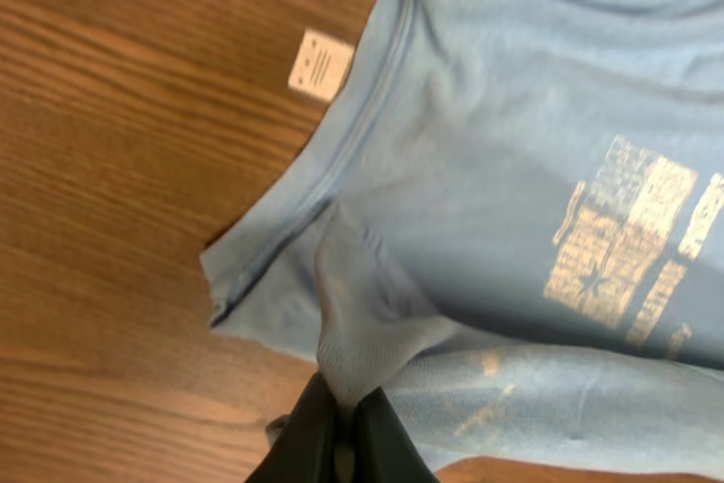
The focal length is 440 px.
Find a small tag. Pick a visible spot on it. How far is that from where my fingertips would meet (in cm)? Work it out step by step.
Where the fingertips would meet: at (343, 396), depth ≈ 9.5 cm
Small tag: at (323, 61), depth ≈ 20.1 cm
Ahead = object depth - fingertip depth = 20.1 - 9.5 = 10.6 cm
Right of the fingertips ≈ -1.0 cm
Down from the fingertips ≈ -11.8 cm
Distance = √(ahead² + right² + down²) = √(10.6² + (-1.0)² + (-11.8)²) = 15.9 cm
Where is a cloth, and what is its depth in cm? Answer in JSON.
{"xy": [502, 248], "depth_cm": 22.1}
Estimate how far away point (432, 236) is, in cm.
21.8
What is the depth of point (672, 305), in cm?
23.2
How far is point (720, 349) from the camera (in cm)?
23.8
